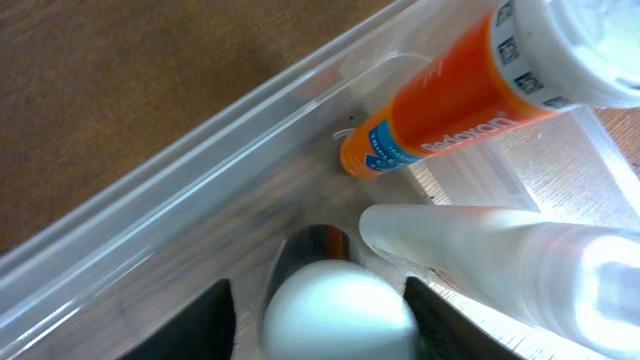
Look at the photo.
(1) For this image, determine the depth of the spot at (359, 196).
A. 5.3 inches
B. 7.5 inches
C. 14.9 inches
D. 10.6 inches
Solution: B.
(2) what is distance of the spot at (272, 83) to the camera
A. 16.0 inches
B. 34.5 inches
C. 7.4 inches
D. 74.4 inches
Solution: C.
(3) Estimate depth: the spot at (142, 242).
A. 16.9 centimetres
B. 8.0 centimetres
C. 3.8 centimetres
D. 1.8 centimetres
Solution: A.
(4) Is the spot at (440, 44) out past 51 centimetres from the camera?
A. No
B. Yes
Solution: A.
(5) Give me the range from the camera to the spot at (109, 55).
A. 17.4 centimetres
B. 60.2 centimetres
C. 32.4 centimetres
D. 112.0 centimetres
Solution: A.
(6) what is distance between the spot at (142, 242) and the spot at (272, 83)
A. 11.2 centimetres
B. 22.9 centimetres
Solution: A.
